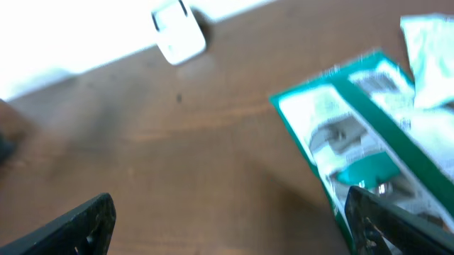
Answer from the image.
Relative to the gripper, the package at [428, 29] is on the right.
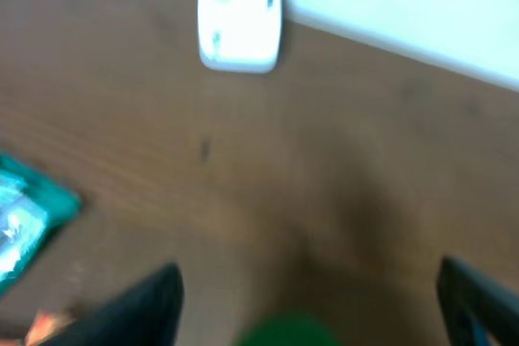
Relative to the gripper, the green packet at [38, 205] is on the left.
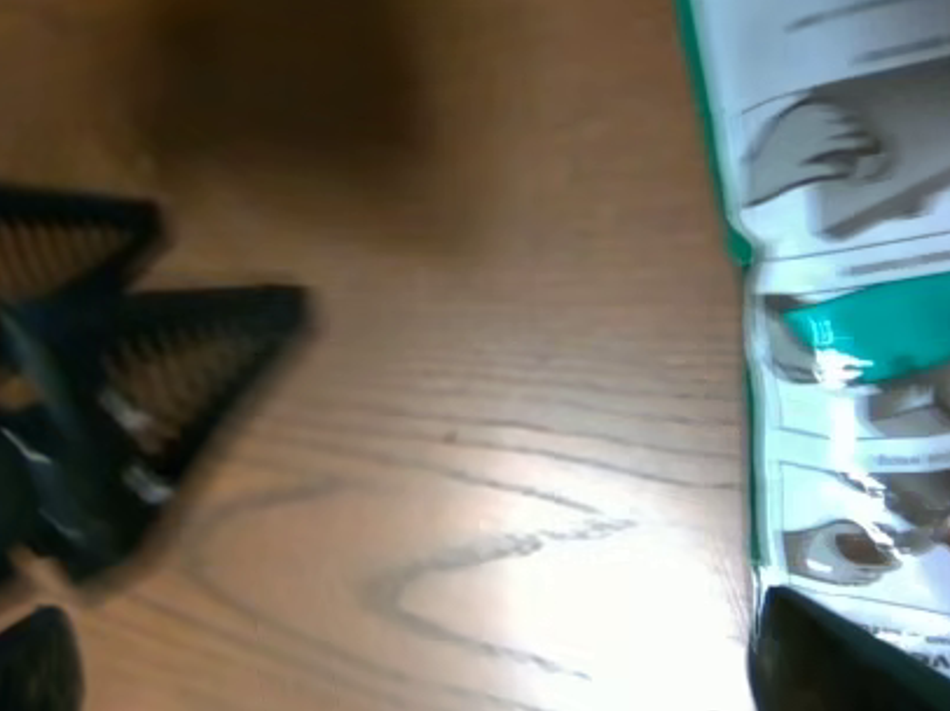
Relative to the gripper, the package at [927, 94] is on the right.
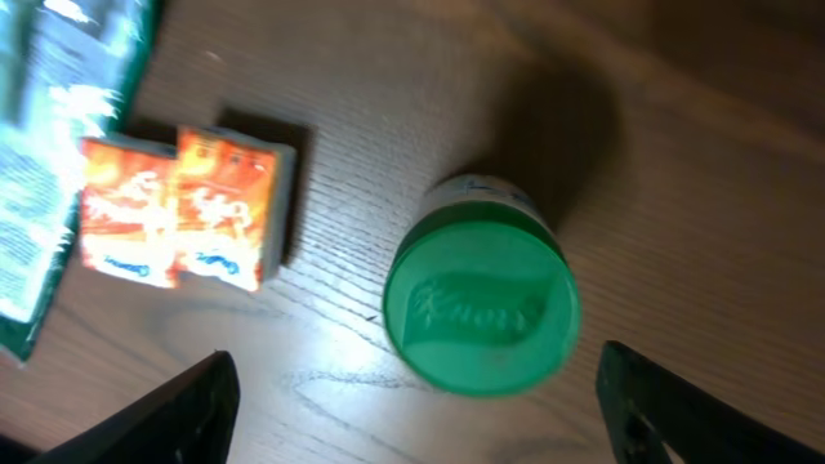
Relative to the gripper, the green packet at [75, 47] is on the left.
